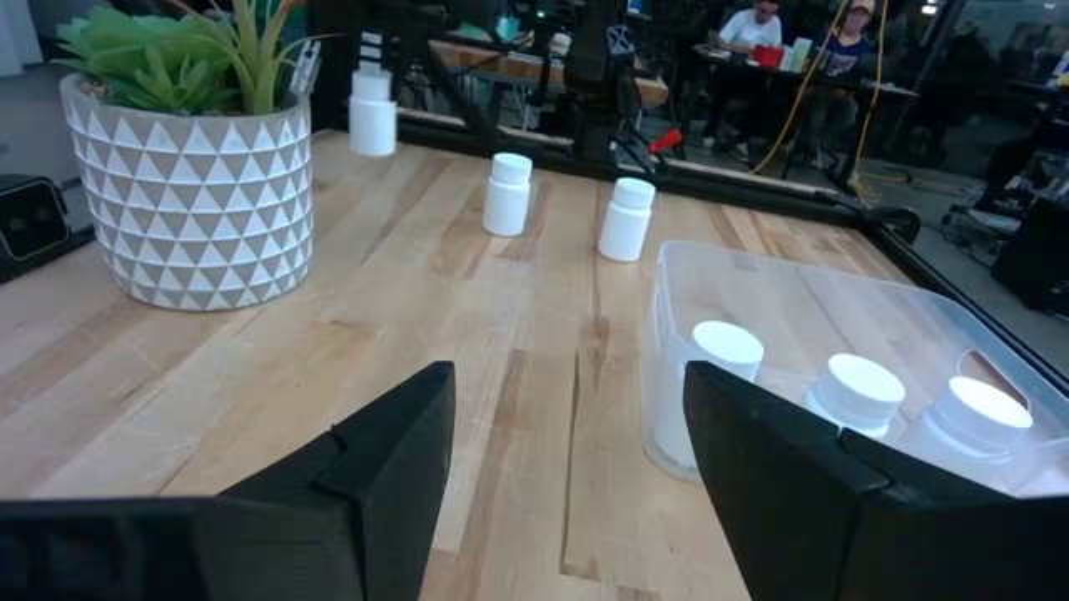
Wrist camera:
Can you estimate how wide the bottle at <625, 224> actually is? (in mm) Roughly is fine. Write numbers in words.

Thirty-eight millimetres

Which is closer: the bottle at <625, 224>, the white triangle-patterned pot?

The white triangle-patterned pot

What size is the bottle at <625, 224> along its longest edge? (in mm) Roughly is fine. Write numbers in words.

Seventy-six millimetres

